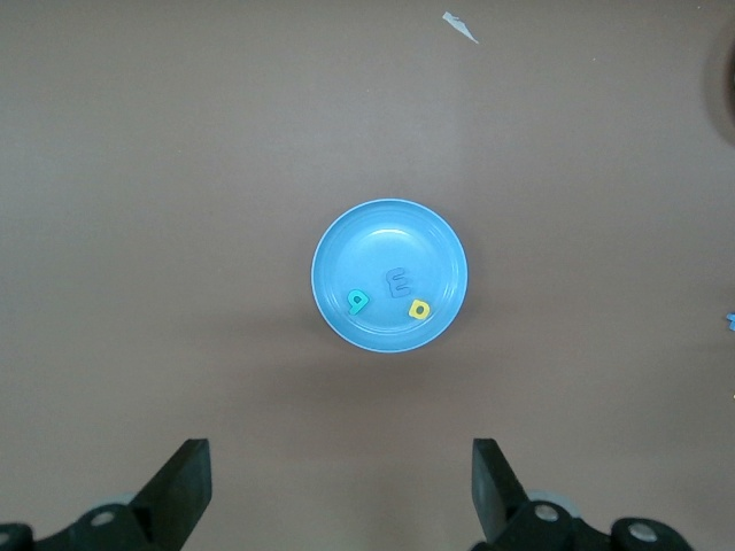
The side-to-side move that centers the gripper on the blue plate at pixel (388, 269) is 3 centimeters to the right.
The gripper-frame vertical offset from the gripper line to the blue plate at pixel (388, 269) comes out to 4 centimeters up.
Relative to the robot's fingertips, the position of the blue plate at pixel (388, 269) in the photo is higher.
